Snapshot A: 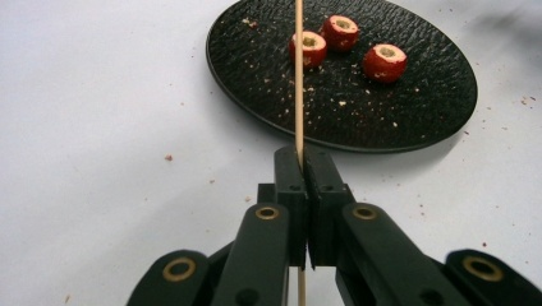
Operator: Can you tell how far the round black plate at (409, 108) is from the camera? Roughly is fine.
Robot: 8 inches.
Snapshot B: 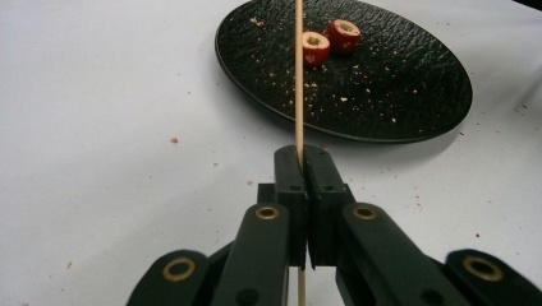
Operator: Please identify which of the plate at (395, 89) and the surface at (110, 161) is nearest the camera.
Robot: The surface at (110, 161).
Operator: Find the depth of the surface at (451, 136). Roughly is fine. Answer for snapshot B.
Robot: 8 inches.
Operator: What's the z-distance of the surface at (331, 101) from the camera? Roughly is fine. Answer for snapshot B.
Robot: 8 inches.
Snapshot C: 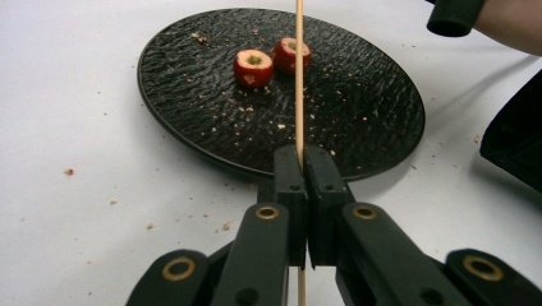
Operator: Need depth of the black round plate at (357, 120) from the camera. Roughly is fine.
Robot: 8 inches.
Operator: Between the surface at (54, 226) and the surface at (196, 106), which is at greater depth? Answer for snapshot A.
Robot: The surface at (196, 106).
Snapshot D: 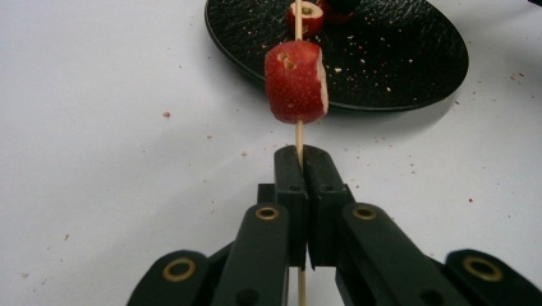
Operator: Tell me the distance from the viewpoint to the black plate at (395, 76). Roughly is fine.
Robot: 8 inches.
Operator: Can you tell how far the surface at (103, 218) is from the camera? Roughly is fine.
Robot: 5 inches.
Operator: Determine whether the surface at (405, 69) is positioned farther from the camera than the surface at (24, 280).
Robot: Yes.
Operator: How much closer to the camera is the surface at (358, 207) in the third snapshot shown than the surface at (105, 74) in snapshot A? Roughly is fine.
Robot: 5 inches.
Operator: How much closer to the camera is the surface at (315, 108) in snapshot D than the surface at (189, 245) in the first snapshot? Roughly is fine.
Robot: 2 inches.
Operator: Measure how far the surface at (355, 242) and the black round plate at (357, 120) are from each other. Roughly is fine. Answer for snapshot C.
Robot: 6 inches.
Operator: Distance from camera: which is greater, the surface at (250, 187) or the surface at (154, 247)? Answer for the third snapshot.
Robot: The surface at (250, 187).
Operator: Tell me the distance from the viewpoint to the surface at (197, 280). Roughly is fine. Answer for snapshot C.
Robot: 2 inches.
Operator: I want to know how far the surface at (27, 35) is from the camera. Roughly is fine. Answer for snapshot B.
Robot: 9 inches.
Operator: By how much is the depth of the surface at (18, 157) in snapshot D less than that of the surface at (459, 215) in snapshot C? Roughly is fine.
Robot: 1 inch.
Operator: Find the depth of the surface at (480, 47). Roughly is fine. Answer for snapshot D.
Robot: 10 inches.
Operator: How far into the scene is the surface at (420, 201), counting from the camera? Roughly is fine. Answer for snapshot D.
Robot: 6 inches.
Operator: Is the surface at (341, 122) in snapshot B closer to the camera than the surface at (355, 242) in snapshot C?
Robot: No.
